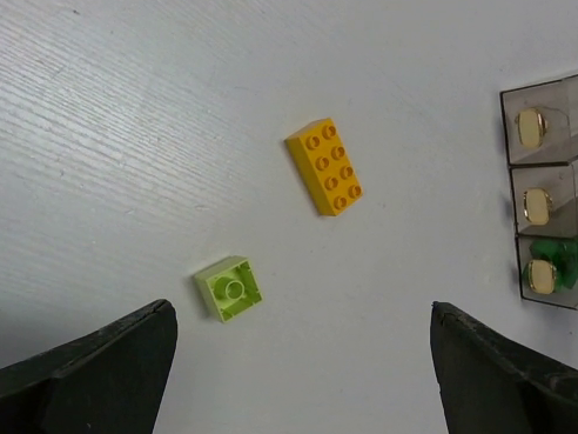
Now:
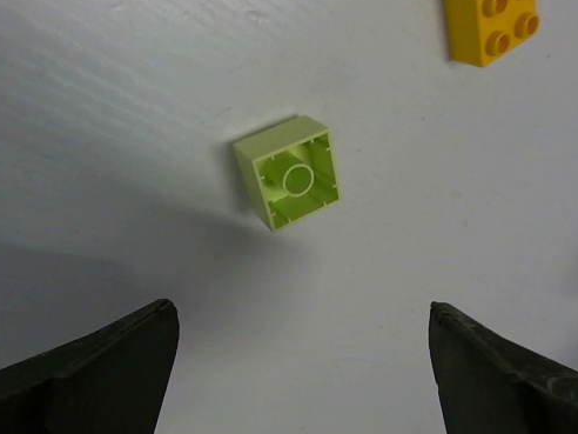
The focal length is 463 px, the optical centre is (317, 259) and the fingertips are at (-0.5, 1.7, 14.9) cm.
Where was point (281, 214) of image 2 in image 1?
[227, 313]
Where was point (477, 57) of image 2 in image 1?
[331, 211]
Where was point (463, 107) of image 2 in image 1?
[336, 241]
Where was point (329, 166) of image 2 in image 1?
[252, 280]
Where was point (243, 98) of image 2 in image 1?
[198, 250]
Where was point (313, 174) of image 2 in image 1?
[243, 286]
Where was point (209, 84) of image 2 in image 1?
[178, 244]
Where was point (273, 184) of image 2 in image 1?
[221, 296]
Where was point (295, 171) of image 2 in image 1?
[232, 285]
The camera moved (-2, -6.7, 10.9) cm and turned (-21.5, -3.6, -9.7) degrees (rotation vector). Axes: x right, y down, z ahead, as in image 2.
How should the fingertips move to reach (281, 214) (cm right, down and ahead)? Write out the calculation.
In image 1: (227, 313)
Lens distortion: small
With the camera's turn undone = (227, 313) rotated by (21.5, 3.6, 9.7) degrees = (262, 123)
Parallax in y = 123 − 214 = -91 px
Pixels from centre = 123 − 259 = -136 px
Depth = (focal length × move down − pixels from centre × move ahead) / parallax = (463 × (-6.7) − (-136) × 10.9) / (-91) = (-3102.1 − (-1482.4)) / (-91) = -1619.7 / (-91) = 17.8 cm
Right of the camera = (x − centre x) × depth / focal length = (281 − 317) × 17.8 / 463 = -1.4 cm
Down from the camera = (y − centre y) × depth / focal length = (214 − 259) × 17.8 / 463 = -1.7 cm
Offset = (right, down, depth) − fingertips = (-1.4, -1.7, 17.8) − (-0.5, 1.7, 14.9) = (-0.9, -3.4, 2.9) cm
Between the fingers? no
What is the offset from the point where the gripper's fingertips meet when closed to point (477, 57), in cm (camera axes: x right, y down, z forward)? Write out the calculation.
In image 1: (331, 211)
Lens distortion: small
With the camera's turn undone = (331, 211) rotated by (21.5, 3.6, 9.7) degrees = (389, 25)
Parallax in x = 389 − 477 = -88 px
Pixels from centre = 389 − 317 = 72 px
Depth = (focal length × move right − pixels from centre × move ahead) / parallax = (463 × (-2) − 72 × 10.9) / (-88) = (-926 − 784.8) / (-88) = -1710.8 / (-88) = 19.4 cm
Right of the camera ≈ 6.8 cm
Down from the camera ≈ -8.6 cm
Offset = (right, down, depth) − fingertips = (6.8, -8.6, 19.4) − (-0.5, 1.7, 14.9) = (7.3, -10.3, 4.5) cm
Between the fingers? no
